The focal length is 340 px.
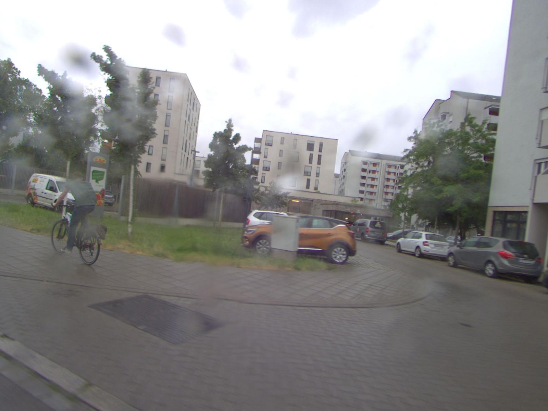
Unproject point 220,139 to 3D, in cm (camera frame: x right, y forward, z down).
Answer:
(-288, 1813, -340)

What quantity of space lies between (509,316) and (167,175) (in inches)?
2190

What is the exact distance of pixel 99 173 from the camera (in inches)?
646

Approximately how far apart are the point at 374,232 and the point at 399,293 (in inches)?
824

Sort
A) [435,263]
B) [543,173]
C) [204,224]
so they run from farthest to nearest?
[204,224]
[543,173]
[435,263]

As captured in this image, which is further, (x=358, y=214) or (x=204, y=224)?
(x=358, y=214)

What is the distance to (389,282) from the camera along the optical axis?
29.3ft

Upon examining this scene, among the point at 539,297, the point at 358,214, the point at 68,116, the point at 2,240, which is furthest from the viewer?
the point at 358,214

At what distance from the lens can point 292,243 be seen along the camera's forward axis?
992 cm

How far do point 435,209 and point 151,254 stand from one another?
22.6m

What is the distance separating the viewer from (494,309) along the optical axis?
7289 millimetres

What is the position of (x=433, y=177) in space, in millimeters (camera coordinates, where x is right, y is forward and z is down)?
(11065, 24326, -1895)

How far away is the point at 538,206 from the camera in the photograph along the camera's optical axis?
17.4 metres

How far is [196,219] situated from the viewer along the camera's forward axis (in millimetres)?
22874

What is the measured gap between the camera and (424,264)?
51.7ft

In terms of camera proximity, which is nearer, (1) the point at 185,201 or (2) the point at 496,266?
(2) the point at 496,266

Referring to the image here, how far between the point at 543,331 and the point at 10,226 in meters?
13.5

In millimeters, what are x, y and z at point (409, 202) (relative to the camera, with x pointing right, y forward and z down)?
(9686, 24835, -172)

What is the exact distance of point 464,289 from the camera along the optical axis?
9.68 metres

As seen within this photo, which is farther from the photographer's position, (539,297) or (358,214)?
(358,214)

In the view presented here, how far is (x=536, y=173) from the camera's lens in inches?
746

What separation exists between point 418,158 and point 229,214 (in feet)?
47.9

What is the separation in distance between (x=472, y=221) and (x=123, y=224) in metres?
26.5
